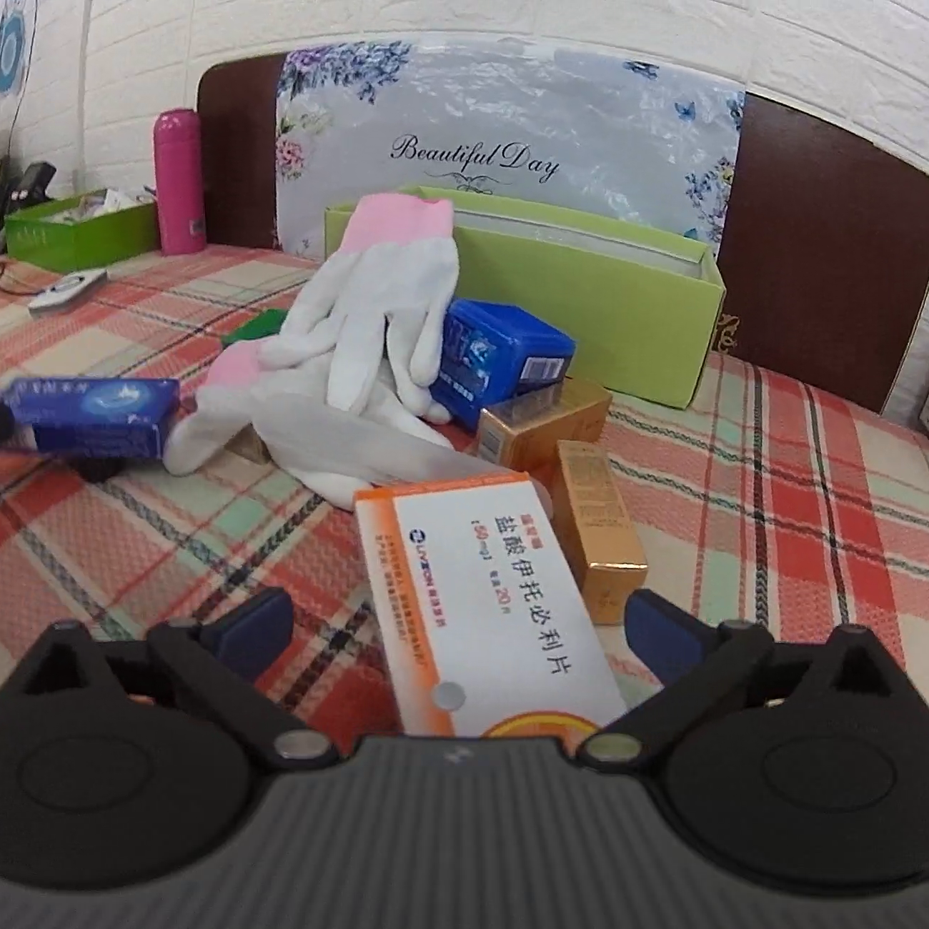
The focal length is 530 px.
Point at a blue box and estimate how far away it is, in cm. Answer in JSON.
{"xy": [499, 358], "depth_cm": 25.5}
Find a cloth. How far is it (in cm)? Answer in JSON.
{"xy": [101, 524], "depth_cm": 20.1}
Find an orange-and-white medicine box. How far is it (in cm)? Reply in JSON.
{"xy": [499, 594], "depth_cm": 14.1}
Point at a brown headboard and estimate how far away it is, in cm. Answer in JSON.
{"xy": [827, 251], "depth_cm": 35.2}
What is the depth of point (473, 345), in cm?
26.5
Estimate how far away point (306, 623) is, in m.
0.180
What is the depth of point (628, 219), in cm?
41.8
